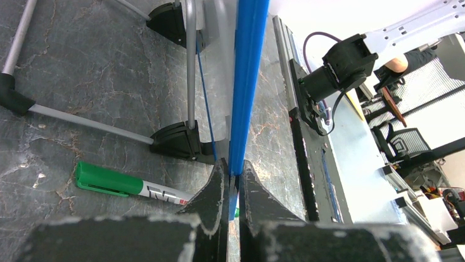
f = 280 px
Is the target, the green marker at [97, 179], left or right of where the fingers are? Left.
